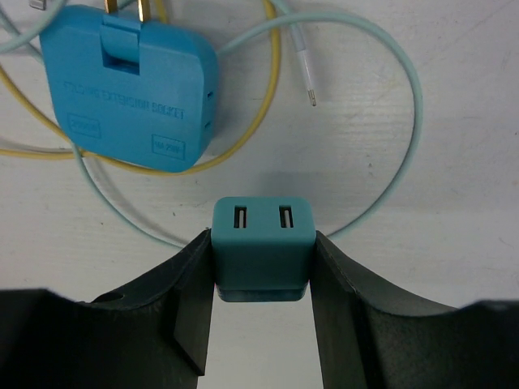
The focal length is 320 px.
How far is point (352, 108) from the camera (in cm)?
14.3
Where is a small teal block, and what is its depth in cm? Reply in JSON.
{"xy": [262, 235], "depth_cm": 11.8}
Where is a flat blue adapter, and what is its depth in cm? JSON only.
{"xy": [130, 91], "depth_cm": 11.9}
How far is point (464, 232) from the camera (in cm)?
17.6
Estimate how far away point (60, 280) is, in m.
0.217
